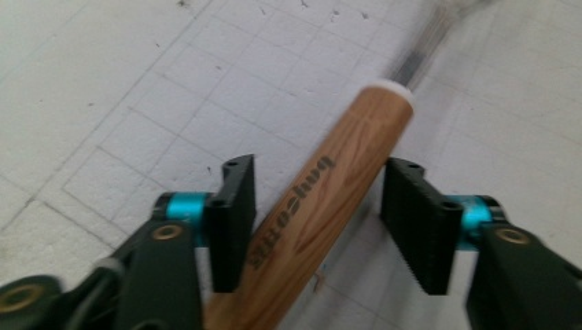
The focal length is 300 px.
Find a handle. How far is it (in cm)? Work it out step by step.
Position in the image: (323, 212)
Edges: (281, 197), (339, 234)
Span in the image = √((339 - 281)² + (234 - 197)²) = 69 px
Real span ≈ 2.0 cm
Depth = focal length · real span / span in the image = 300 · 2.0 / 69 = 8.7 cm
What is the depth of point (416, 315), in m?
0.099
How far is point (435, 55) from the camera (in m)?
0.139
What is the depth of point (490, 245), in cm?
5.9
